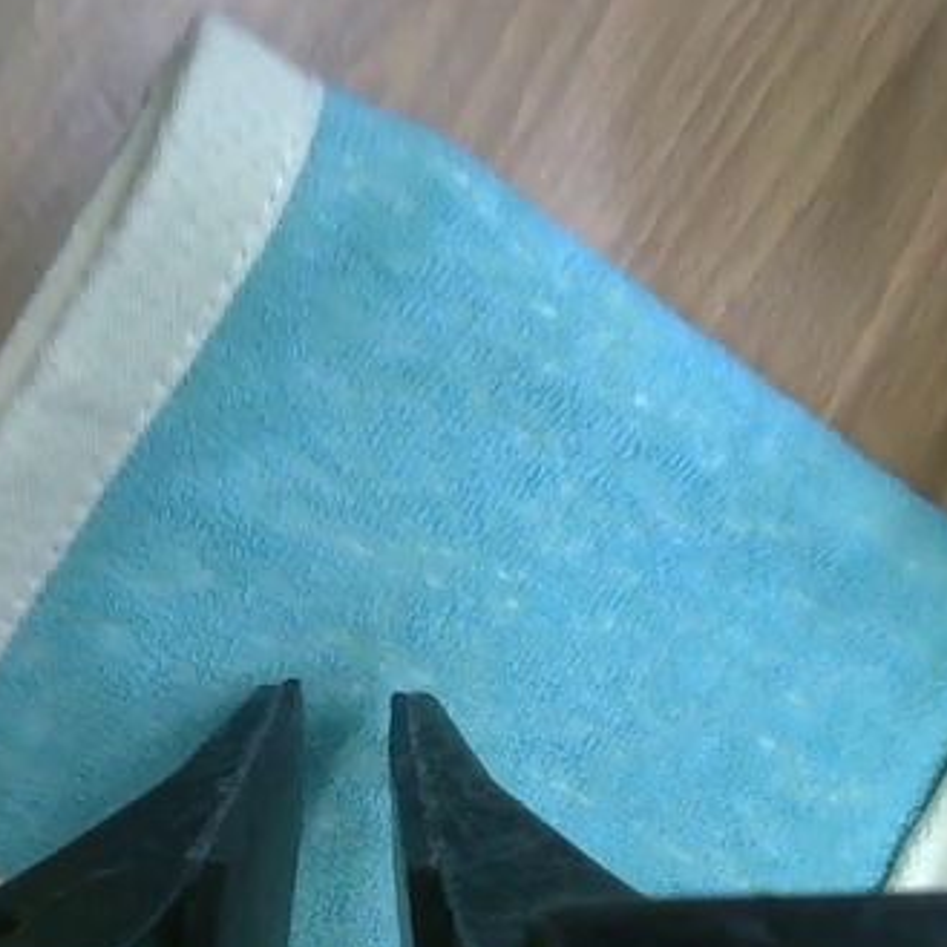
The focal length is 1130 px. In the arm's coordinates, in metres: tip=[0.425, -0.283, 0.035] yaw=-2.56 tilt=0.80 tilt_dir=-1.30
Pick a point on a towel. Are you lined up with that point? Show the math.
Towel: pixel (318, 418)
Where the gripper would land, going straight down: (327, 694)
Offset right in the image ≈ -0.002 m
Offset up in the image ≈ 0.037 m
Image right, in the arm's axes = (cos(yaw), sin(yaw)) = (cos(-2.56), sin(-2.56)) = (-0.836, -0.549)
Image up, in the arm's axes = (-sin(yaw), cos(yaw)) = (0.549, -0.836)
Move = offset right · image right + offset up · image up = -0.002 · (-0.836, -0.549) + 0.037 · (0.549, -0.836) = (0.022, -0.030) m
New position = tip + move = (0.425, -0.283) + (0.022, -0.030) = (0.447, -0.313) m
Length of the move = √(0.022² + (-0.030)²) = 0.037 m
Lined up (within 0.02 m)? 0.037 ≥ 0.02, so no
